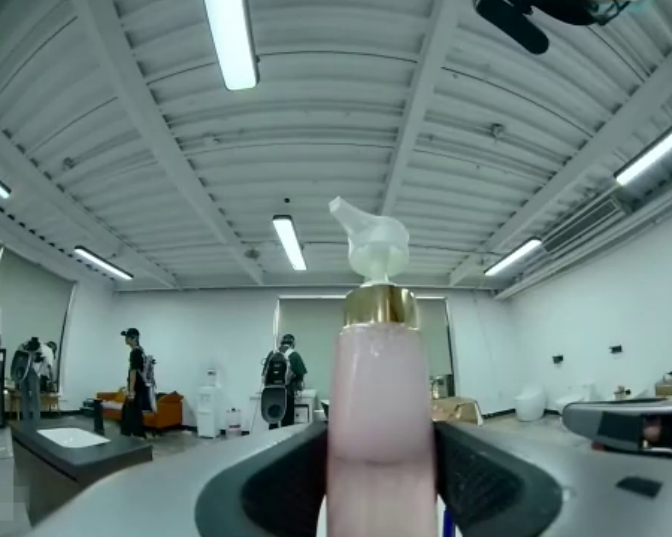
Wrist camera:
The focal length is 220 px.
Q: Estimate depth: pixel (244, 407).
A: 360.6 centimetres.
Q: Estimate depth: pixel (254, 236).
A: 328.3 centimetres.
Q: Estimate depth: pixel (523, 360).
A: 348.1 centimetres.
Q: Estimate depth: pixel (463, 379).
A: 363.1 centimetres.
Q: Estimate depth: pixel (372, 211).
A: 274.3 centimetres.
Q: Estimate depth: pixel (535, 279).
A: 318.4 centimetres.
